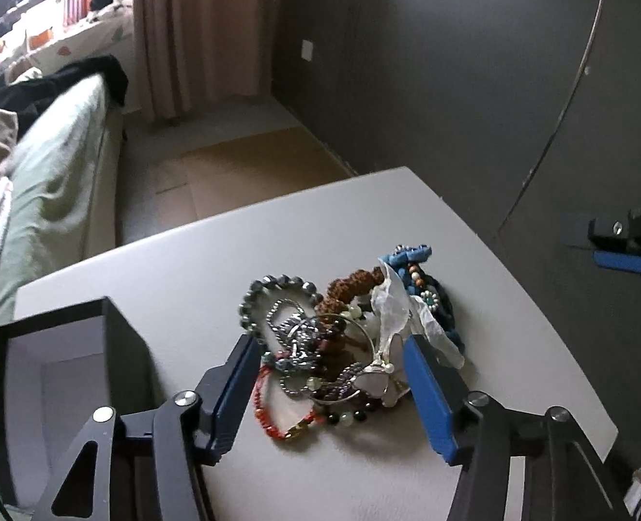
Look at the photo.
The camera is separated from point (x=336, y=286) by 0.190 meters.
Point (x=450, y=433) is at a depth of 0.063 meters.
The range from the camera to point (x=215, y=75) is 1.205 meters.
